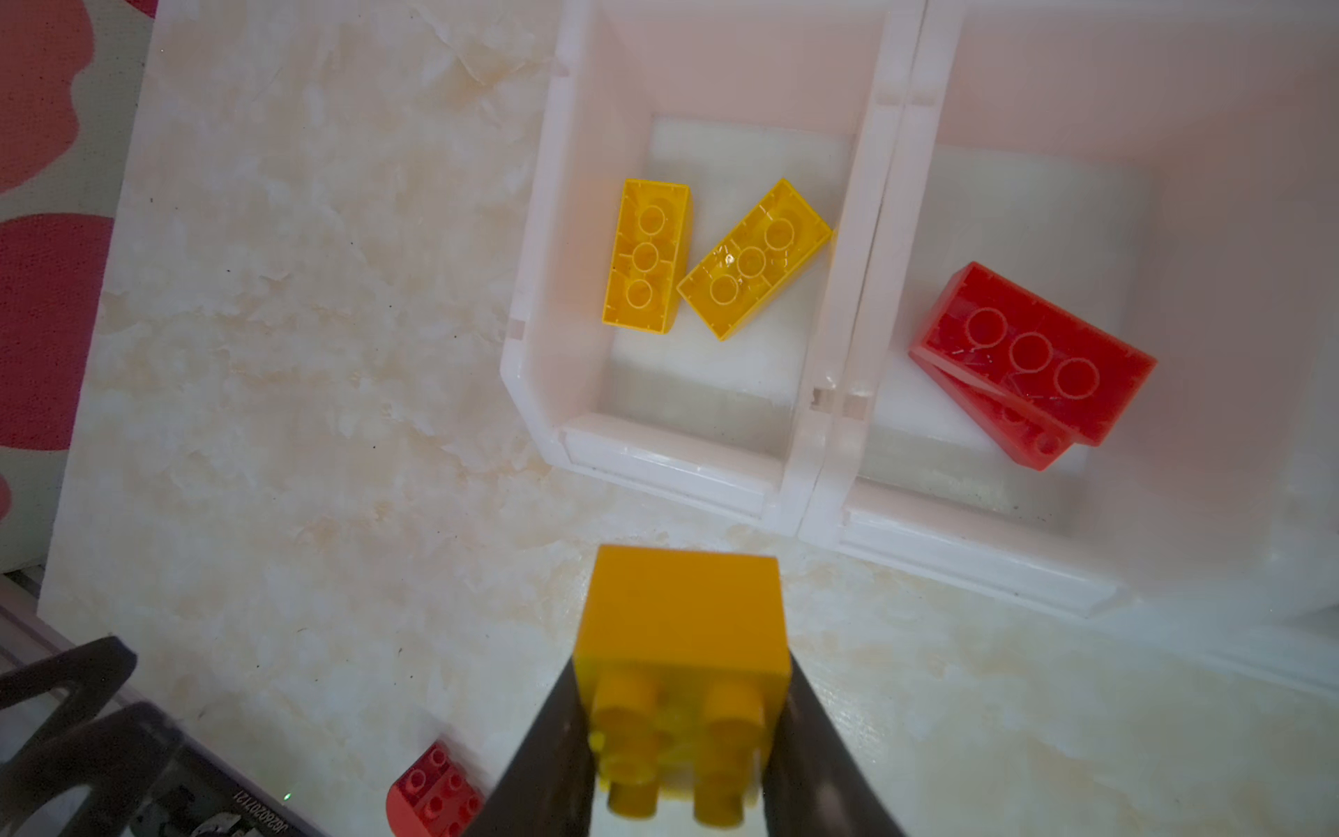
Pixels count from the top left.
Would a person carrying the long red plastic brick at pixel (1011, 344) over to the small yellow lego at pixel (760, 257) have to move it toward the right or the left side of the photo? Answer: left
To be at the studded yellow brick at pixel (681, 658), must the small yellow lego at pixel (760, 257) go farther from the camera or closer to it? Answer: closer
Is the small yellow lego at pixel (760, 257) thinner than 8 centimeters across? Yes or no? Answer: yes
